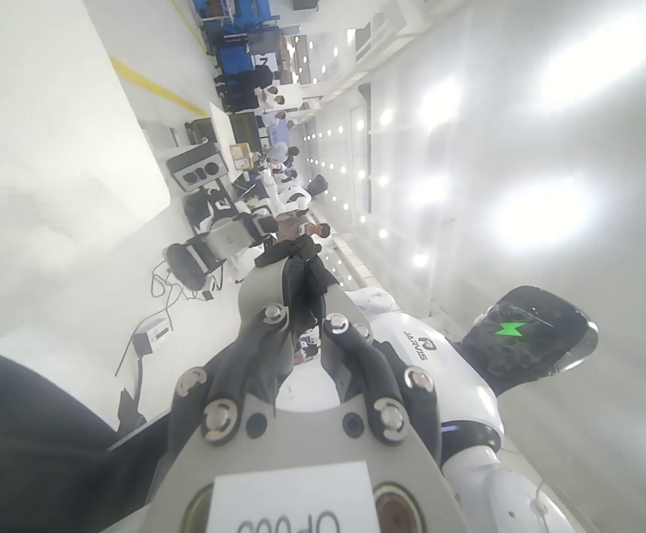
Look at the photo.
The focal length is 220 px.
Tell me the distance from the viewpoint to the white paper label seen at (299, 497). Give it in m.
0.046 m
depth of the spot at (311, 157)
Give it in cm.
728.9 cm
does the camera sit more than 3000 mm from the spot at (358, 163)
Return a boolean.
True
